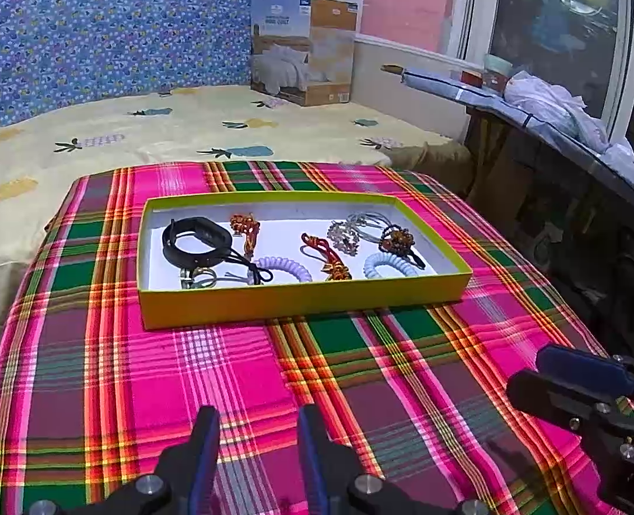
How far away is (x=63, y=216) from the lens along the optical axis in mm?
327

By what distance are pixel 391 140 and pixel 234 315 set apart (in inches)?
41.92

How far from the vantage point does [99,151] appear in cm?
72.4

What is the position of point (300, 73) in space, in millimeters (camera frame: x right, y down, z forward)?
(-38, -799, 1409)

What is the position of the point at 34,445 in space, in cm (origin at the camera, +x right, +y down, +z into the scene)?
(-15.2, 9.7, 12.9)

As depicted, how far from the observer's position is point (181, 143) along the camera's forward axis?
2.659 ft

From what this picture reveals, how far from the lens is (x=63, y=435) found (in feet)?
0.465

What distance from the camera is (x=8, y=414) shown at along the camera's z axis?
13.7cm

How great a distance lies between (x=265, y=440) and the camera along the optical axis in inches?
6.90

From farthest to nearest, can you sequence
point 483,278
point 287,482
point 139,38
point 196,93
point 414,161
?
1. point 196,93
2. point 139,38
3. point 414,161
4. point 483,278
5. point 287,482

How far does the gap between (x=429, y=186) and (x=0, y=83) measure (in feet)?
4.610

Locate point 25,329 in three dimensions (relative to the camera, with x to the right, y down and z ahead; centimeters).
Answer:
(-20.9, 4.4, 19.3)

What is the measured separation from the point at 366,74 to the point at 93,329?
1.658m

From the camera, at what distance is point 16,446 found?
124mm

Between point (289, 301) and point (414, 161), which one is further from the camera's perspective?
point (414, 161)

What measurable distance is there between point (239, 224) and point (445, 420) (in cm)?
25.3

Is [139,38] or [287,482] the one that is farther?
[139,38]

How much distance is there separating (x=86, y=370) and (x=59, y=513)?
0.529 ft

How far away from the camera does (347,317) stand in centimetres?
27.4

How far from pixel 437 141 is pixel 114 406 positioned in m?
1.328

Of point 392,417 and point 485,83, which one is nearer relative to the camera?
point 392,417

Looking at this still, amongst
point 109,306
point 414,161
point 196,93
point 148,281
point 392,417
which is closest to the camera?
point 392,417

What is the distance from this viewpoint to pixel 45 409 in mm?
150
